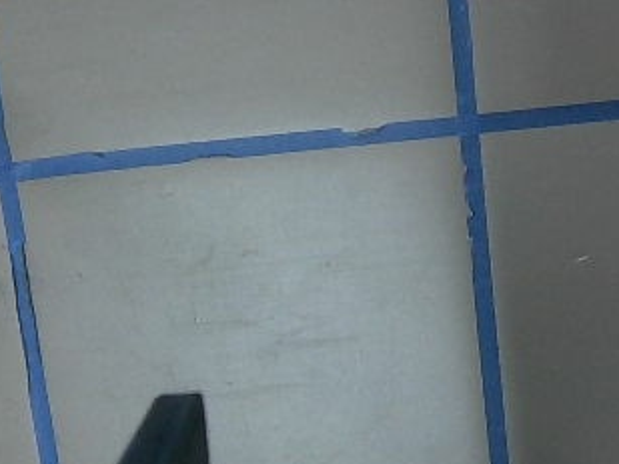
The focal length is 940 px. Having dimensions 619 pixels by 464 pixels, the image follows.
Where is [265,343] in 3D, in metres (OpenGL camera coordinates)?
(-0.022, -0.057, -0.495)

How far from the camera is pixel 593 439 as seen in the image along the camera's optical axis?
47.7 cm

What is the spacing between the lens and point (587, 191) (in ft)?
1.492

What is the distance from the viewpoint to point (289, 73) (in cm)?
46.7

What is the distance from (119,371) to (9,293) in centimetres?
7.0

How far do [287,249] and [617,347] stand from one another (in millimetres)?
176

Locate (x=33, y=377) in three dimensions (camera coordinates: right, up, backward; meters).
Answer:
(-0.144, -0.076, -0.518)

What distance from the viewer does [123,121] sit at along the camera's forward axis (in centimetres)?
48.5

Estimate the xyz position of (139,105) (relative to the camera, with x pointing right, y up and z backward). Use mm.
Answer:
(-85, 64, -482)

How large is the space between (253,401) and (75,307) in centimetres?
10.5

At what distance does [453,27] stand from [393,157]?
7.1 cm

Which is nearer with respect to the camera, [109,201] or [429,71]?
[429,71]

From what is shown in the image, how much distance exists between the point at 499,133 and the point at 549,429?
6.15 inches

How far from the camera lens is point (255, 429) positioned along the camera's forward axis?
0.505 meters

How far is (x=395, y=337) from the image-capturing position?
48.4cm

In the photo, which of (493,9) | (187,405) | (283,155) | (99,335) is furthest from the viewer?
(99,335)

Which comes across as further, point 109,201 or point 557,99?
point 109,201

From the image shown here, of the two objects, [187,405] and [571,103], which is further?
[571,103]

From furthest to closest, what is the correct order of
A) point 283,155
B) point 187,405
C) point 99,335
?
1. point 99,335
2. point 283,155
3. point 187,405

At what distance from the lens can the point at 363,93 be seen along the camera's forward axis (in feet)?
1.521

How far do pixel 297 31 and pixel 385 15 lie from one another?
0.044 meters

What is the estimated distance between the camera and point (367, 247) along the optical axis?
1.566 feet

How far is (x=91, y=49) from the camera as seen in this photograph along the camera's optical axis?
48.1cm
